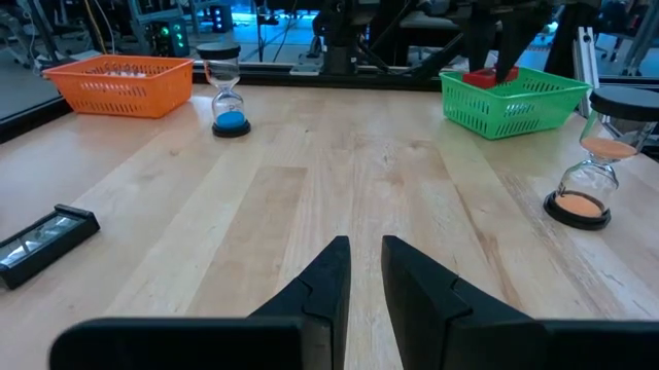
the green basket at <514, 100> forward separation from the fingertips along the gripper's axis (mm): 282
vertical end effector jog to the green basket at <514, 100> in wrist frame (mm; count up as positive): +22
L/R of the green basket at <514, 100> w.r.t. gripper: right
